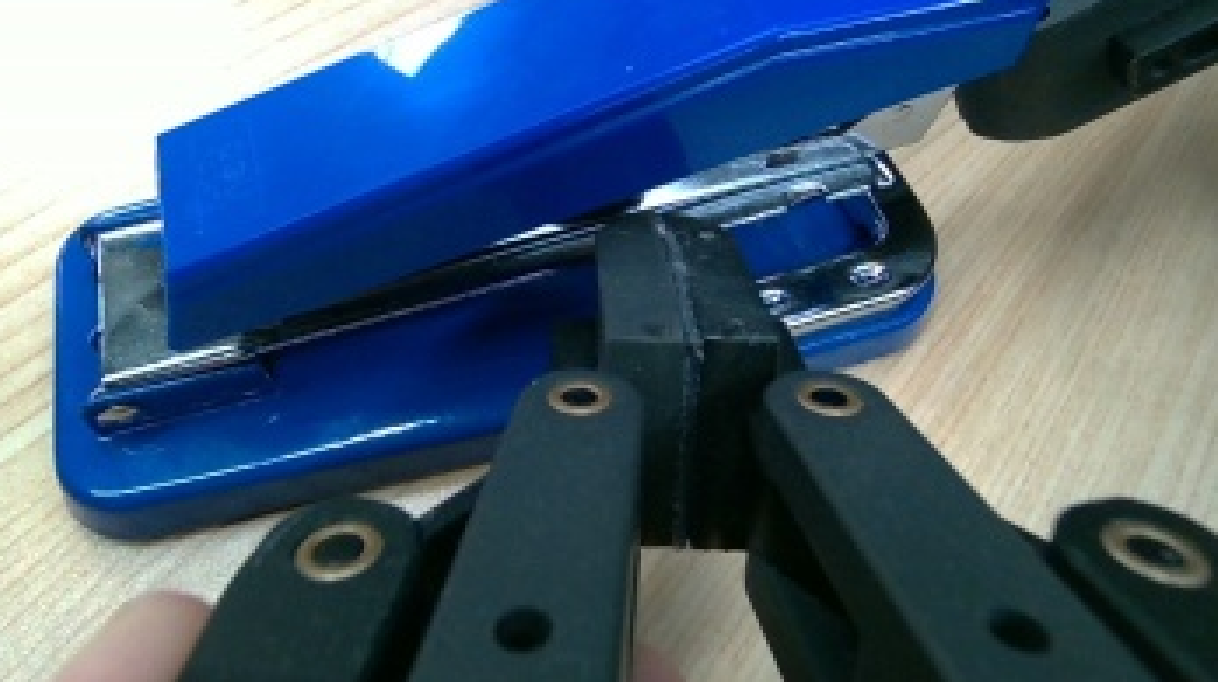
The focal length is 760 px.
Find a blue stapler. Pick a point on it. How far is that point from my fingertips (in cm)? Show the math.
Where the fingertips would meet: at (649, 283), depth: about 11.2 cm
Blue stapler: at (435, 159), depth: about 8.1 cm
Ahead = object depth - fingertip depth = 8.1 - 11.2 = -3.1 cm
Right of the fingertips: about -2.5 cm
Down from the fingertips: about -1.4 cm
Straight-line distance = sqrt(ahead^2 + right^2 + down^2) = sqrt((-3.1)^2 + (-2.5)^2 + (-1.4)^2) = 4.2 cm
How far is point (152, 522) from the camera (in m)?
0.095
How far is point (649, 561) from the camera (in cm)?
10.5
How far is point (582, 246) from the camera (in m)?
0.101
